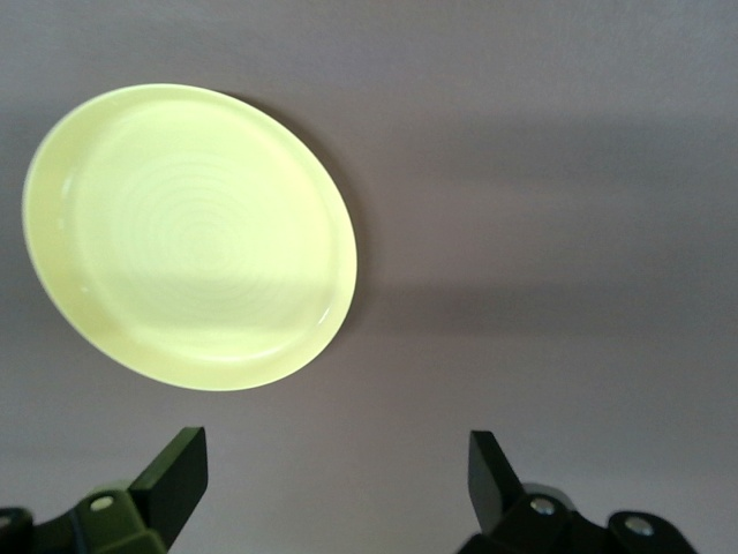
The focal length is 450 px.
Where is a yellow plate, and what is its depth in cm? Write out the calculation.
Location: (188, 230)
Endpoints: (36, 153), (342, 320)
Size in the image = √((342 − 36)² + (320 − 153)²) = 349 px
Physical size ≈ 18.7 cm
Depth = focal length × physical size / size in the image = 450 × 18.7 / 349 = 24.1 cm
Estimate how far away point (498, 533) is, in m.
0.09
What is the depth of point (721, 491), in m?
0.35
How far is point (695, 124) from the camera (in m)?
0.24
